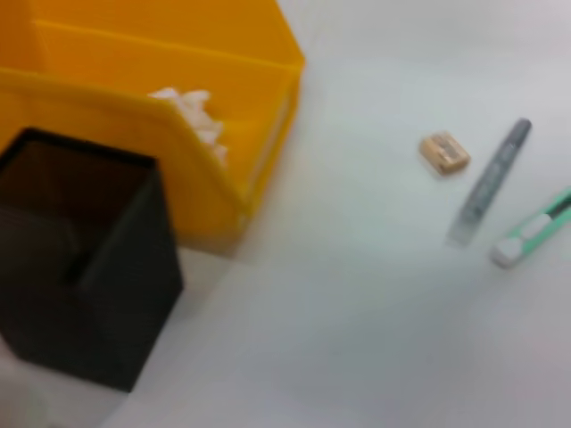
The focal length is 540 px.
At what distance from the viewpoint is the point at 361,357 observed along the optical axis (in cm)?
30.4

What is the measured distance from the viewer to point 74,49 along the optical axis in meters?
0.41

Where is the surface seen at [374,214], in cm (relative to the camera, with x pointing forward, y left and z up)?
(37.1, -6.5, 0.1)

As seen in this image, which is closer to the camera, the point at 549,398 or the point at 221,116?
the point at 549,398

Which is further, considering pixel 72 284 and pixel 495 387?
pixel 495 387

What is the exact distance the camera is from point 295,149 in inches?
16.25

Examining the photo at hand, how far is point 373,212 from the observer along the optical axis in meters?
0.37

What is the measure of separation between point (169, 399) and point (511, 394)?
181mm

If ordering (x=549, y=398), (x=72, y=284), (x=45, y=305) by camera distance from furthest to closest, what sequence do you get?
(x=549, y=398) → (x=45, y=305) → (x=72, y=284)

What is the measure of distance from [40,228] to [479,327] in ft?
0.79

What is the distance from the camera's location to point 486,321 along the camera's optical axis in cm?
31.9

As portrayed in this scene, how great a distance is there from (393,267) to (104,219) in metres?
0.18

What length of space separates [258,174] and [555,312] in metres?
0.19

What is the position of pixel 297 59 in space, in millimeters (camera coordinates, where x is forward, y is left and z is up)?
(376, -12, 108)

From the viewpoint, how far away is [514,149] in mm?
398

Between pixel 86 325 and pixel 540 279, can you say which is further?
pixel 540 279

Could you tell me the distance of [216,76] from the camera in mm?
398

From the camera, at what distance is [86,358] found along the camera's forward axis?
0.27 m

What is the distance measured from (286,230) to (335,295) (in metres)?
0.06

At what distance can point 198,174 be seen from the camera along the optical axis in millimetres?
292

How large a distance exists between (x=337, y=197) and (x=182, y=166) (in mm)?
130

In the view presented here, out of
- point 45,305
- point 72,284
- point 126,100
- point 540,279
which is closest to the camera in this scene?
point 72,284

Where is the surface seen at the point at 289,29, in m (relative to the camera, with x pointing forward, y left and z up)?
(0.364, -0.007, 0.124)
